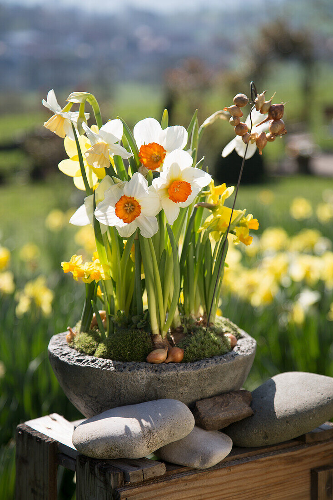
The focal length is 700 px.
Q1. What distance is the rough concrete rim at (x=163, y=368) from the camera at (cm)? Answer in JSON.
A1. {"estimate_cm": 85.2}

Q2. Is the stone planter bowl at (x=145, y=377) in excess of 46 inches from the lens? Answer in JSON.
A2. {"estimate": false}

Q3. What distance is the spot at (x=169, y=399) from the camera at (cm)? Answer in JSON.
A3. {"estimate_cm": 83.8}

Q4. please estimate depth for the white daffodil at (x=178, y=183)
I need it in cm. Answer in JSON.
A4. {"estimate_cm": 81.4}

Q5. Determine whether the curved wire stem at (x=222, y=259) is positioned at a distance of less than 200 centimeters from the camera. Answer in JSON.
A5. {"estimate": true}

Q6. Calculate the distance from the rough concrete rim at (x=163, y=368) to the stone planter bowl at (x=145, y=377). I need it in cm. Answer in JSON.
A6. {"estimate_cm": 2.4}

